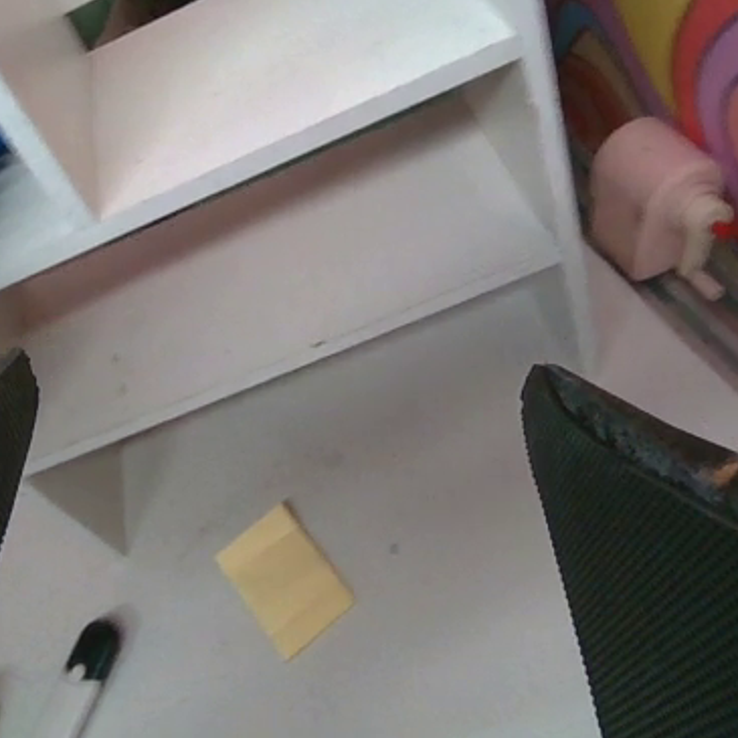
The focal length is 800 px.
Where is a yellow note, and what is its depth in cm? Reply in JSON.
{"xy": [278, 569], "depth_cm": 46.9}
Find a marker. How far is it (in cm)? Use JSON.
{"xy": [67, 710], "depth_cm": 45.2}
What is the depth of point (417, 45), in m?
0.325
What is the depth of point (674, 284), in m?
0.510
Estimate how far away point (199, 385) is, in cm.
42.4
